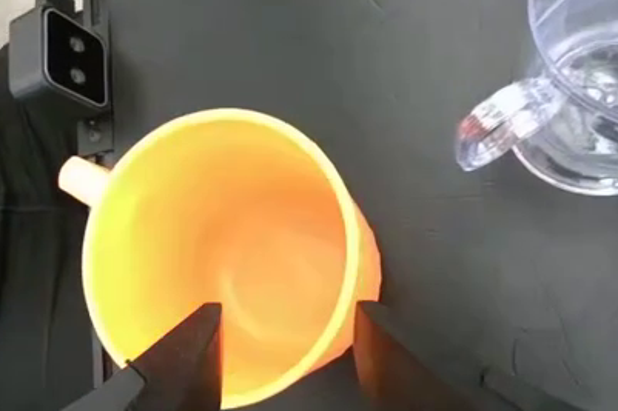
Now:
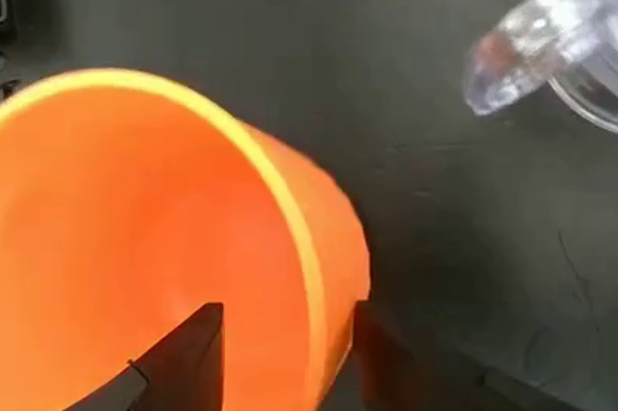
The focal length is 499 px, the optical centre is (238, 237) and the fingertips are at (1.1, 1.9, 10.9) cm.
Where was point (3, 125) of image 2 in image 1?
[143, 151]
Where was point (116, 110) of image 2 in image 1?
[218, 143]
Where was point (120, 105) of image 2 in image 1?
[223, 139]
